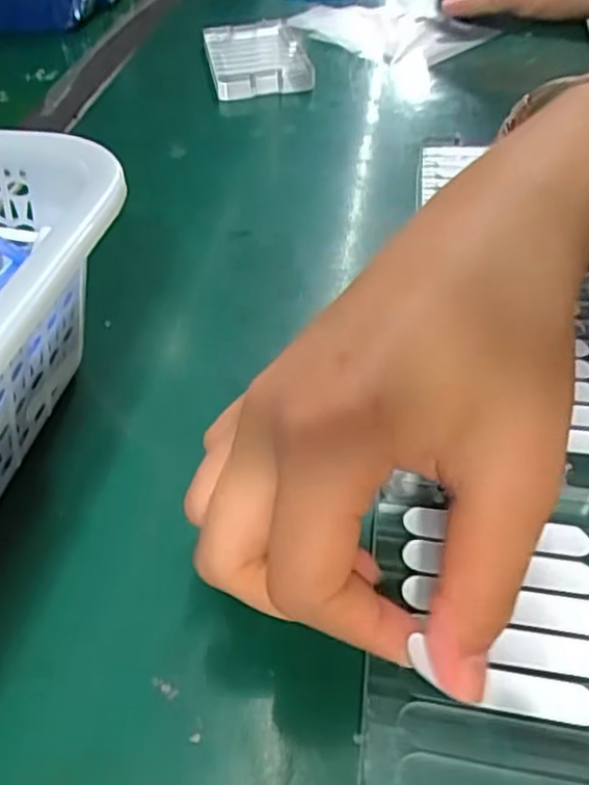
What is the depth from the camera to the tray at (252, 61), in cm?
51.3
